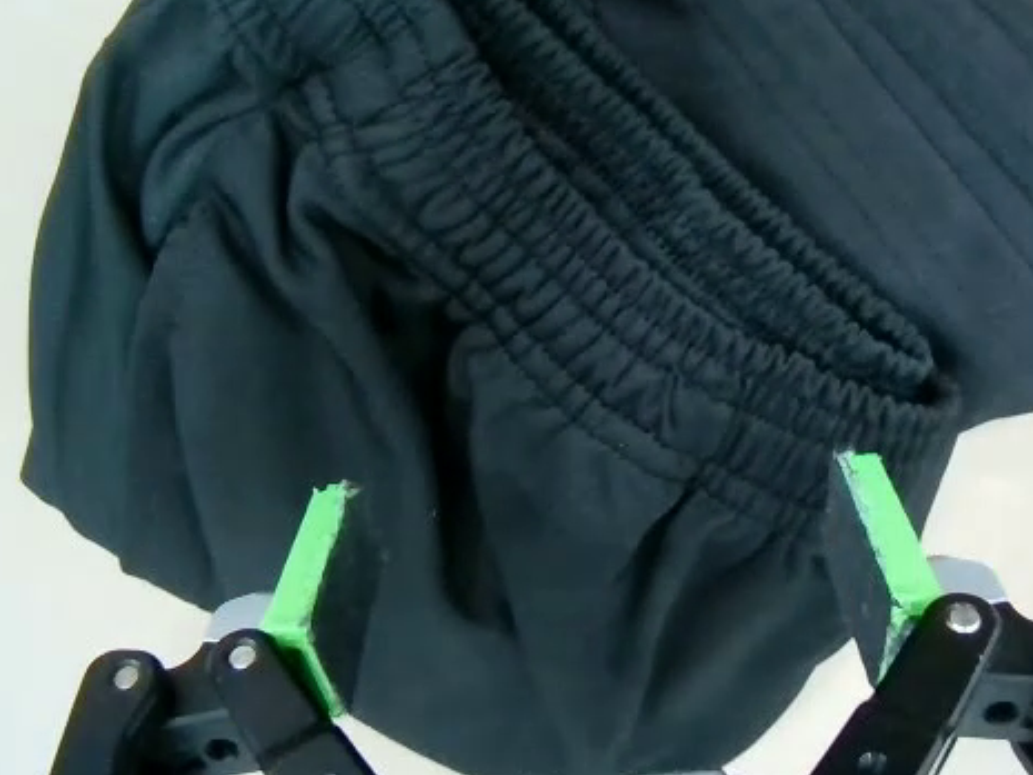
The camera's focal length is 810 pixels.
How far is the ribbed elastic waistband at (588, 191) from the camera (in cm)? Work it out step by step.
True size ~ 5.3 cm
Edge pixels: (461, 305), (676, 113)
Size in pixels = sqrt((676 - 461)**2 + (305 - 113)**2) = 288 px
Depth = focal length * true size / size in pixels = 810 * 5.3 / 288 = 14.9 cm
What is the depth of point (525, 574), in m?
0.156
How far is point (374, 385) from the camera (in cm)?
14.6
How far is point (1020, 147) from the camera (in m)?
0.152
